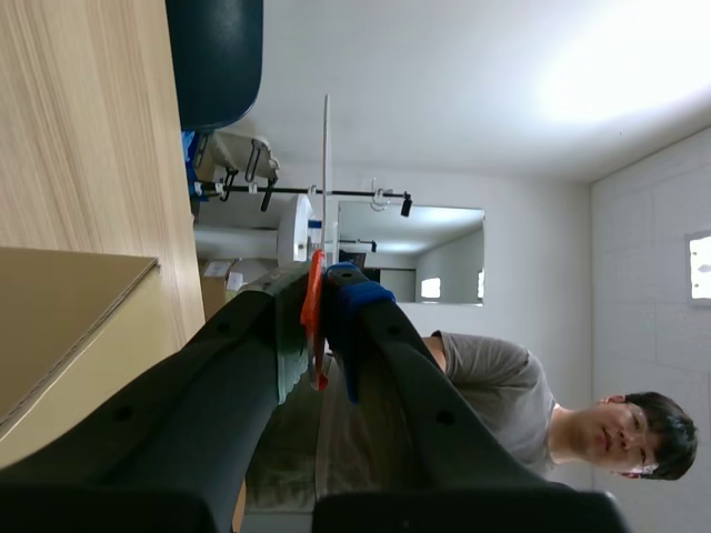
- lens-to-spot at (633, 313) distance: 2.0 m.
- distance between the spot at (377, 194) and the spot at (572, 47): 0.8 m.
- more distant of the spot at (541, 455) / the spot at (153, 278): The spot at (541, 455).
- depth at the spot at (391, 247): 2.7 m.
- nearer item, the spot at (377, 194) vs the spot at (572, 47): The spot at (572, 47).
- distance from camera to the spot at (42, 374): 0.1 m.
- Euclidean the spot at (633, 313)–the spot at (42, 374): 2.3 m.
